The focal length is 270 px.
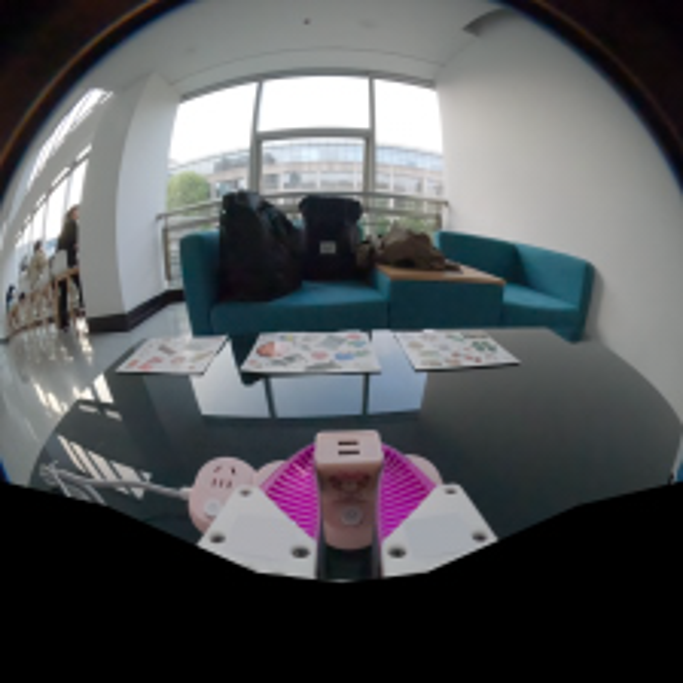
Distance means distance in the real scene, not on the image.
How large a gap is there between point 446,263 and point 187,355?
2.995ft

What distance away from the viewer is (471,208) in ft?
6.871

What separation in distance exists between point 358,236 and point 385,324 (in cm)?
57.5

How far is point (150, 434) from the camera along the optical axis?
23.9 centimetres

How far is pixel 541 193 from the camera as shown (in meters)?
1.131

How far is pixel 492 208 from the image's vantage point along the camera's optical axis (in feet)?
5.758

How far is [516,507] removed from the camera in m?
0.158

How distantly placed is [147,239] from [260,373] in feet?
9.755

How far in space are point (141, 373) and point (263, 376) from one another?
0.232 meters

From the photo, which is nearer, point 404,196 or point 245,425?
point 245,425

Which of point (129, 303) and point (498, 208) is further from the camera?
point (129, 303)

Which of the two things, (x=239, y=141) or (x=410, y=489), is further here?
(x=239, y=141)

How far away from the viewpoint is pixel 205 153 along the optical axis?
2.273 metres

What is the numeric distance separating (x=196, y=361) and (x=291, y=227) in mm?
894

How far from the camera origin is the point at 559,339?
0.498 meters

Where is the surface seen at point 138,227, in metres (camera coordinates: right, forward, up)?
(-2.141, 1.969, 1.195)

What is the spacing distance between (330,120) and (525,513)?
11.356 feet

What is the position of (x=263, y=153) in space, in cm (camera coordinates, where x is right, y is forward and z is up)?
(-90.4, 241.4, 215.2)

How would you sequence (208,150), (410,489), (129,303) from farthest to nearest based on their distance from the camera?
(208,150)
(129,303)
(410,489)

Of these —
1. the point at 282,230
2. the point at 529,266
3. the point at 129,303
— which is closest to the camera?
the point at 282,230

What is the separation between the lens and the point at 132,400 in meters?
0.290

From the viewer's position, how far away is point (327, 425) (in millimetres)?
281

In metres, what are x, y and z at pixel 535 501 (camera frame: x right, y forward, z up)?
(0.178, 0.157, -0.148)
